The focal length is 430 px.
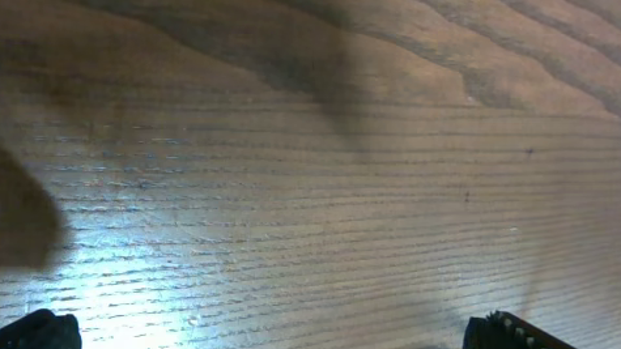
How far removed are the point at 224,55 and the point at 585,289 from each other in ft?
0.79

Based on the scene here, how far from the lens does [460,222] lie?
0.586ft

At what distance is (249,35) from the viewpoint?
116 mm

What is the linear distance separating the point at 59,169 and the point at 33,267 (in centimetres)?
2.7

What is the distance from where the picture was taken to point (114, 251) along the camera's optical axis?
0.363ft

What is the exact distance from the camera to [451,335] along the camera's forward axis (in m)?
0.20

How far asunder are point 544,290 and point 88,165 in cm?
22.2

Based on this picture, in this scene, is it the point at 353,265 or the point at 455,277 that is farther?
the point at 455,277

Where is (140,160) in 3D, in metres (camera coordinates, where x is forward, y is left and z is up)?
(0.109, 0.045, 0.004)

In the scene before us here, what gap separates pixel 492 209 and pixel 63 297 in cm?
16.5

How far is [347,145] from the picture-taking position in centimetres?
14.1

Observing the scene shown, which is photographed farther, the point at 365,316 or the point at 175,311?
the point at 365,316

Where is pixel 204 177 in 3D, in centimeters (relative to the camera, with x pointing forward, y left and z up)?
(11.9, 3.0, -0.1)

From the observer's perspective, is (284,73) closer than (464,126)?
Yes

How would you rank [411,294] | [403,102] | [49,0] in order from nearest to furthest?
[49,0]
[403,102]
[411,294]

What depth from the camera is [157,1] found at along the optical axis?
10.2 centimetres

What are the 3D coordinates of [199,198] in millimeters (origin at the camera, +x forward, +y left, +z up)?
(120, 32, -7)

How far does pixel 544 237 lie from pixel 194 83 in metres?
0.18

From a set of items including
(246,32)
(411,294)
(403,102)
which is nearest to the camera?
(246,32)

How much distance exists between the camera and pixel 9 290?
10.0cm

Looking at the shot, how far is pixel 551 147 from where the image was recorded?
0.644 ft

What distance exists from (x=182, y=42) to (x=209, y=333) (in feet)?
0.29

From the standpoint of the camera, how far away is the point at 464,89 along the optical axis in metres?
0.16
